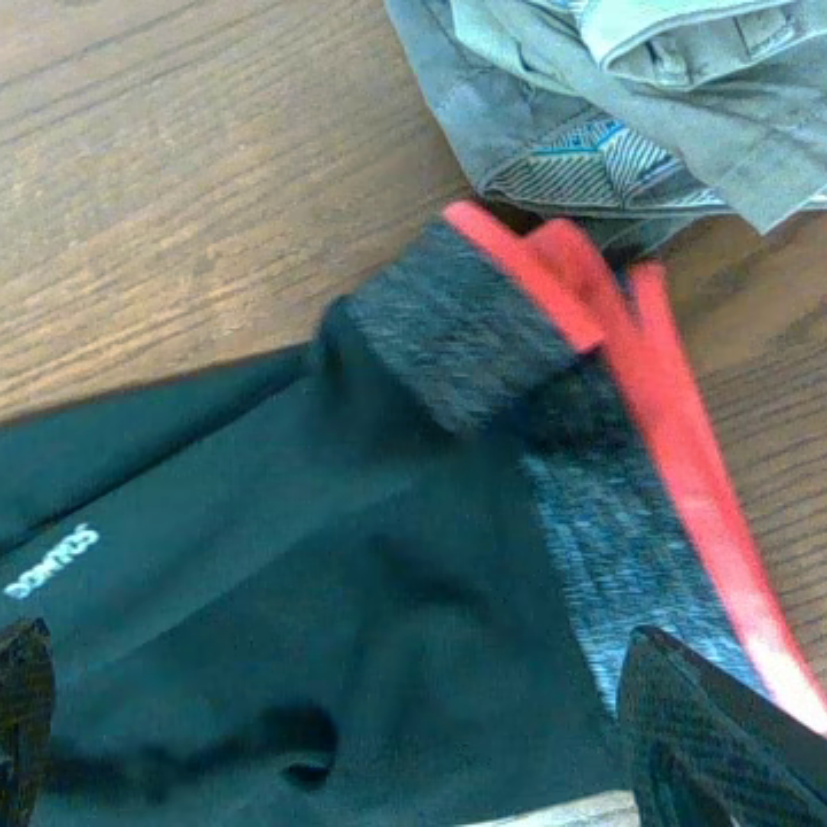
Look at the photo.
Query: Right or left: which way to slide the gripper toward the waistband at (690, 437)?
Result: Confirmed: right.
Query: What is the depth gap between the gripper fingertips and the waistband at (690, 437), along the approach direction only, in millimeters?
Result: Still 109 millimeters.
